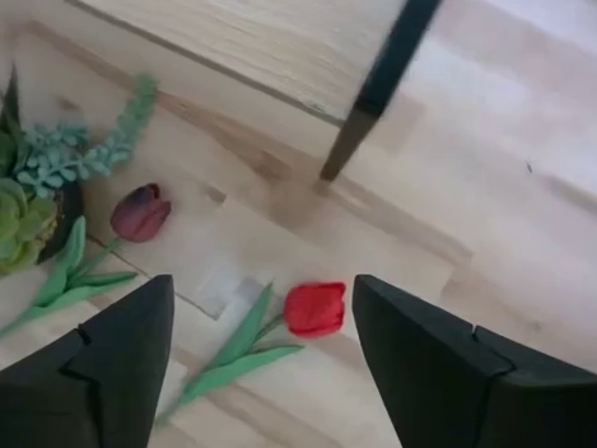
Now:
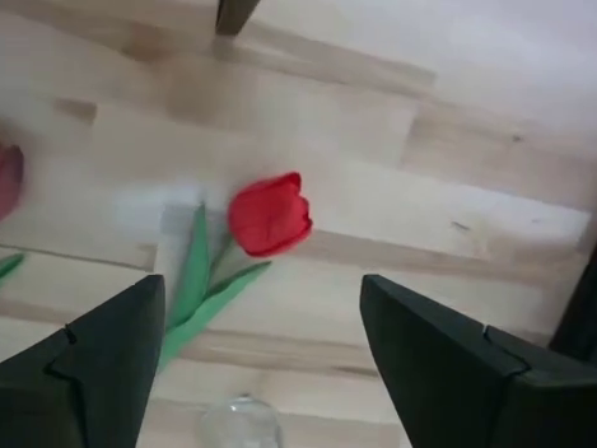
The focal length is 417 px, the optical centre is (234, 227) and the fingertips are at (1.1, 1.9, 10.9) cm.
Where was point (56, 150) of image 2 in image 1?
[190, 215]
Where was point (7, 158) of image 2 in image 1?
[162, 207]
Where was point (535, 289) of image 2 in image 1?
out of view
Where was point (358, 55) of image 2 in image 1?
[416, 221]
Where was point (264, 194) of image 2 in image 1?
[315, 290]
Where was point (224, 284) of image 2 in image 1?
[262, 350]
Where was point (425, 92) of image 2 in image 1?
[462, 263]
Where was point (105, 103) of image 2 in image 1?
[231, 196]
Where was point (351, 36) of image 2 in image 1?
[415, 206]
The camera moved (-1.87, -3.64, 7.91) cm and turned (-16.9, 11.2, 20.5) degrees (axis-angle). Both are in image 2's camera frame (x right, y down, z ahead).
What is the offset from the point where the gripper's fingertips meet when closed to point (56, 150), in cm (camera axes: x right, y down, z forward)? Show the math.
Same point in image 1: (190, 215)
Lens distortion: small
Without the rotation = (190, 215) rotated by (16.9, -11.2, -20.5) degrees = (77, 120)
Disparity in y = 120 - 150 = -30 px
Pixels from centre = 120 - 227 = -107 px
Depth = (focal length * move down - pixels from centre * move ahead) / disparity = (417 * (-3.64) - (-107) * 7.91) / (-30) = (-1517.88 - (-846.37)) / (-30) = -671.51 / (-30) = 22.4 cm
Right of the camera = (x - centre x) * depth / focal length = (56 - 234) * 22.4 / 417 = -9.6 cm
Down from the camera = (y - centre y) * depth / focal length = (150 - 227) * 22.4 / 417 = -4.1 cm
From the fingertips = (right, down, depth) - fingertips = (-9.6, -4.1, 22.4) - (1.1, 1.9, 10.9) = (-10.7, -6.0, 11.5) cm
Would the fingertips close on that exact spot? no
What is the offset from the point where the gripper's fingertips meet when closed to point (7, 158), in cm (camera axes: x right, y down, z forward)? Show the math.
Same point in image 1: (162, 207)
Lens distortion: small
Without the rotation = (162, 207) rotated by (16.9, -11.2, -20.5) degrees = (43, 122)
Disparity in x = 43 - 7 = 36 px
Pixels from centre = 43 - 234 = -191 px
Depth = (focal length * move right - pixels from centre * move ahead) / disparity = (417 * (-1.87) - (-191) * 7.91) / 36 = (-779.79 - (-1510.81)) / 36 = 731.02 / 36 = 20.3 cm
Right of the camera ~ -11.2 cm
Down from the camera ~ -3.4 cm
From the fingertips = (right, down, depth) - fingertips = (-11.2, -3.4, 20.3) - (1.1, 1.9, 10.9) = (-12.3, -5.3, 9.4) cm
Would the fingertips close on that exact spot? no
